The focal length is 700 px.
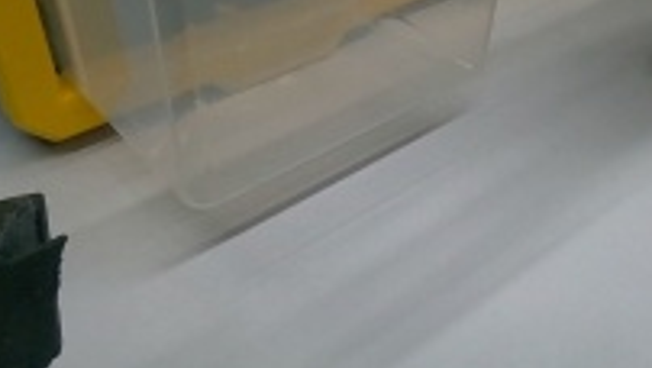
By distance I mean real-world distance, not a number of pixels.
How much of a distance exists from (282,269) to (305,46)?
6.5cm

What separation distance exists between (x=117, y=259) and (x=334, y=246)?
0.212 ft

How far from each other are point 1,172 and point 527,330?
0.178m

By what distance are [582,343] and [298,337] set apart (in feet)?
0.246

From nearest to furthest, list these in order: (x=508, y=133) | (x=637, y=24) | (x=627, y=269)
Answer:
1. (x=627, y=269)
2. (x=508, y=133)
3. (x=637, y=24)

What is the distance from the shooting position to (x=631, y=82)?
279 millimetres

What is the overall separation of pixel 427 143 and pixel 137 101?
10.9 centimetres

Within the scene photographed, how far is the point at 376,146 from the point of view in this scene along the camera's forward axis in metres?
0.250

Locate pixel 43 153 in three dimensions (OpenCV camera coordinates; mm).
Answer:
(-99, -11, 248)

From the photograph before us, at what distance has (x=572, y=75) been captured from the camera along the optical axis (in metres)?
0.284

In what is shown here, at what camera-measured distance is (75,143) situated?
0.827 feet

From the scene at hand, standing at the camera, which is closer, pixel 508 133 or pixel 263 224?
pixel 263 224

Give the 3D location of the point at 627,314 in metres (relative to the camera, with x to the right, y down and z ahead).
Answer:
(0.083, 0.036, 0.191)

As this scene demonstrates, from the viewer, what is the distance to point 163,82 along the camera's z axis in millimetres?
166

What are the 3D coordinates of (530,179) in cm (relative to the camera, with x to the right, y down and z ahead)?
(6.9, -0.2, 23.5)

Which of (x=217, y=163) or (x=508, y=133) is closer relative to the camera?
(x=217, y=163)

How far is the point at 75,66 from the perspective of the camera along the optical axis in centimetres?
21.2

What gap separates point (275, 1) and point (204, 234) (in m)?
0.080

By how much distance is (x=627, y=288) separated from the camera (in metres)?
0.199

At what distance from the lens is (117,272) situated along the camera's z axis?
0.205 metres

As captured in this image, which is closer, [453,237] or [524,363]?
[524,363]

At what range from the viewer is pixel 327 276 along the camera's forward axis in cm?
20.3

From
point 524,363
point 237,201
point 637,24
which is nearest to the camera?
point 524,363
